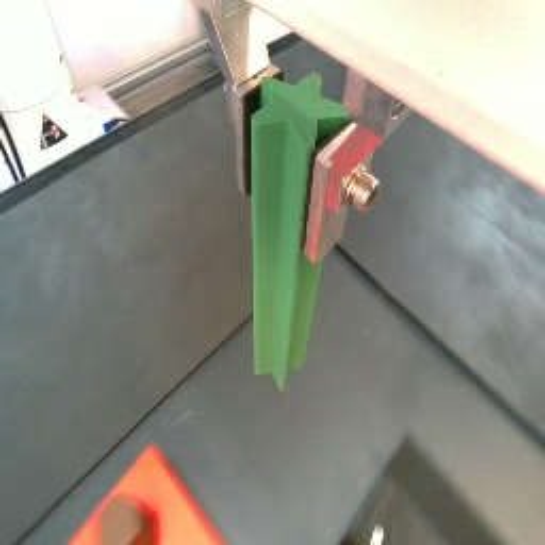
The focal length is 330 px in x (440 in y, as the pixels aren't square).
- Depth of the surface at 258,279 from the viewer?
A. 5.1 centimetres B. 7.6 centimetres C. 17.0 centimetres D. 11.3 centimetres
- C.
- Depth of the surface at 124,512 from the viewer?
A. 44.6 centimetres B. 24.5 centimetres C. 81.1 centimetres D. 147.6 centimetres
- B.
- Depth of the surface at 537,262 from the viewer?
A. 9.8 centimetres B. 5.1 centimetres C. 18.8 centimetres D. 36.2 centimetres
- D.
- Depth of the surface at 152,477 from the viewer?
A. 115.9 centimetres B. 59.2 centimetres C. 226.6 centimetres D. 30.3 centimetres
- D.
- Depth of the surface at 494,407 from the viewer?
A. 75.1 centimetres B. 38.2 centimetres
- B.
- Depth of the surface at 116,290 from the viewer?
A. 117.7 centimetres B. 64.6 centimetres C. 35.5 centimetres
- C.
